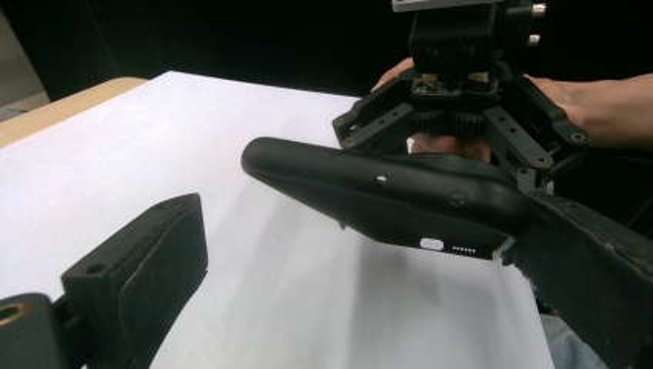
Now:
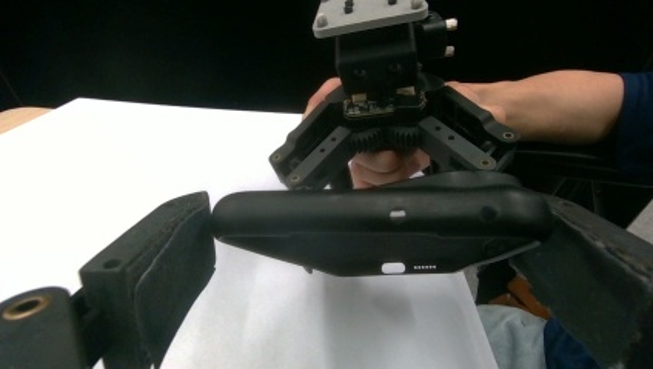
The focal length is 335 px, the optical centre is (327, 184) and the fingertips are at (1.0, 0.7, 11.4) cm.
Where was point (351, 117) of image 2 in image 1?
[417, 96]
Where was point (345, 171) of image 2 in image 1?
[402, 147]
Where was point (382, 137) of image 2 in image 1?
[445, 120]
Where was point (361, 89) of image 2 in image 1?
[431, 69]
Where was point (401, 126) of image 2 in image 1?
[465, 112]
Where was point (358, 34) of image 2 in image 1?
[437, 11]
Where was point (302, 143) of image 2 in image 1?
[367, 114]
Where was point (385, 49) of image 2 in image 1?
[461, 30]
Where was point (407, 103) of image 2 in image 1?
[476, 89]
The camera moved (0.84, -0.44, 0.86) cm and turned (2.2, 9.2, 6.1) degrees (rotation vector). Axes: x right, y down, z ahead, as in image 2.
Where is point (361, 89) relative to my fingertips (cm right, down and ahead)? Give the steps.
Match in image 1: (431, 69)
Lens distortion: small
Corrected for the turn = (431, 69) rotated by (-2.2, -9.2, -6.1) degrees = (362, 80)
Disparity in y = 80 − 89 = -9 px, too small to triangulate
Depth ≈ 19.0 cm
Right of the camera = (x − centre x) × depth ÷ focal length = (361 − 327) × 19.0 ÷ 335 = 1.9 cm
Down from the camera = (y − centre y) × depth ÷ focal length = (89 − 184) × 19.0 ÷ 335 = -5.4 cm
Offset = (right, down, depth) − fingertips = (1.9, -5.4, 19.0) − (1.0, 0.7, 11.4) = (0.9, -6.1, 7.6) cm
Would the fingertips close on that exact spot? no
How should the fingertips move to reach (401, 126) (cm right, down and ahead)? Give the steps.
Match in image 1: (465, 112)
Lens distortion: small
Corrected for the turn = (465, 112) rotated by (-2.2, -9.2, -6.1) degrees = (398, 118)
Disparity in y = 118 − 126 = -8 px, too small to triangulate
Depth ≈ 19.5 cm
Right of the camera = (x − centre x) × depth ÷ focal length = (401 − 327) × 19.5 ÷ 335 = 4.3 cm
Down from the camera = (y − centre y) × depth ÷ focal length = (126 − 184) × 19.5 ÷ 335 = -3.4 cm
Offset = (right, down, depth) − fingertips = (4.3, -3.4, 19.5) − (1.0, 0.7, 11.4) = (3.3, -4.1, 8.1) cm
Would the fingertips close on that exact spot? no
